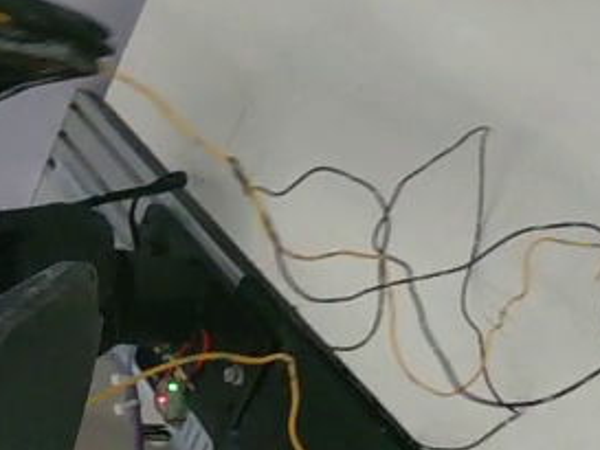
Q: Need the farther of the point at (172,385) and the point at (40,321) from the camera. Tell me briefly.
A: Farther: the point at (172,385)
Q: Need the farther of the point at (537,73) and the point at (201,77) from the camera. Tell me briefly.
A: Farther: the point at (201,77)
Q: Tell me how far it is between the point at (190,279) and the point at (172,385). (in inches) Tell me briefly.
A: Close to 2.9 in.
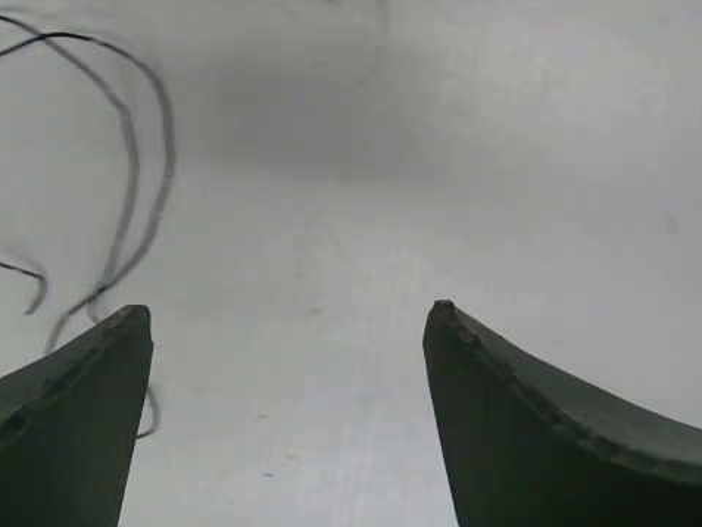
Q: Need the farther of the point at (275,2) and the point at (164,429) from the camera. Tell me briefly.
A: Farther: the point at (164,429)
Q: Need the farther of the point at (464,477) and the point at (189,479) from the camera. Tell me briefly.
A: Farther: the point at (189,479)
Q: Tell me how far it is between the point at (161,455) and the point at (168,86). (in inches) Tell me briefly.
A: Close to 6.0 in.
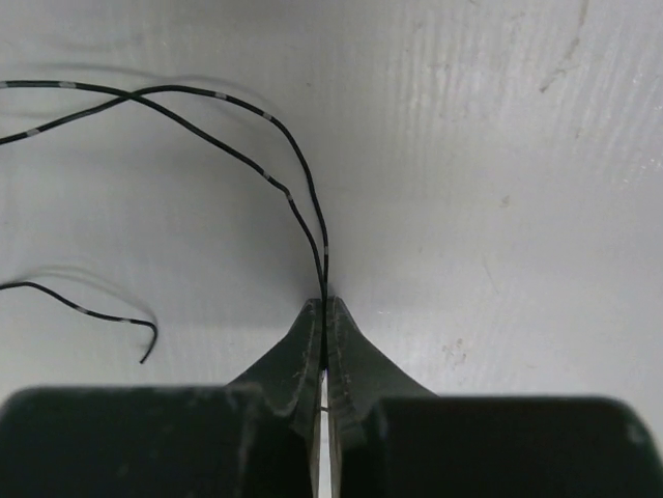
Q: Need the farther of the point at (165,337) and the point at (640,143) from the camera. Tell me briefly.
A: Farther: the point at (165,337)
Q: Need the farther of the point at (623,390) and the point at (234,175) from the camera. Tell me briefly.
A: Farther: the point at (623,390)
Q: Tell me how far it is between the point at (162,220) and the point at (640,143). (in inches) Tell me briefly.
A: Close to 5.7 in.
